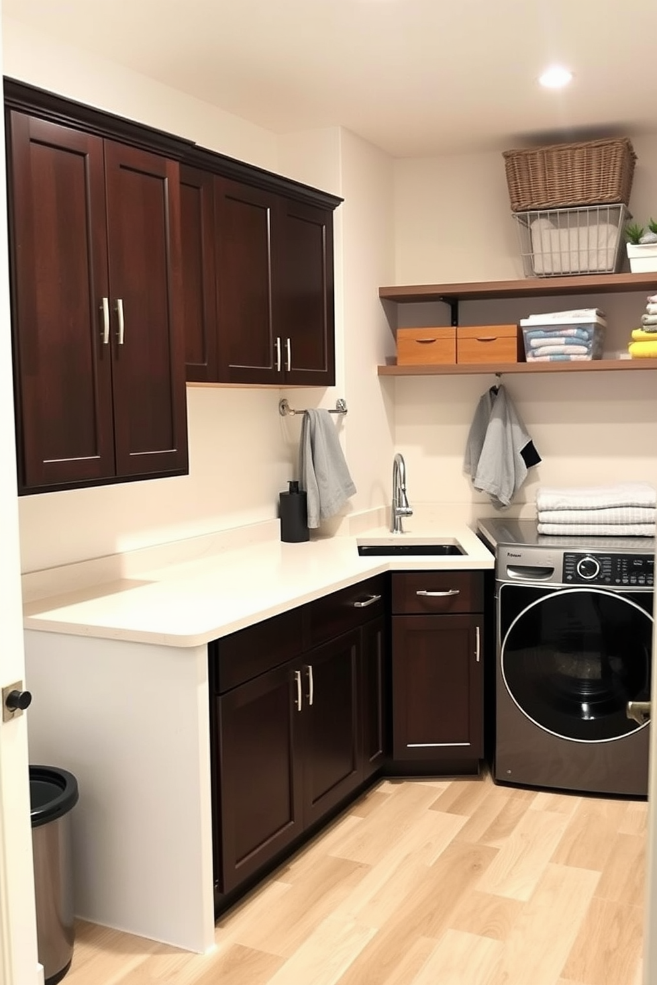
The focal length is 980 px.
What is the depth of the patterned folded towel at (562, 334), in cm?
385.0
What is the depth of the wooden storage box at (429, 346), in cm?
405.5
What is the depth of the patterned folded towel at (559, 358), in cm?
384.8
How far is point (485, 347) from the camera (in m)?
3.959
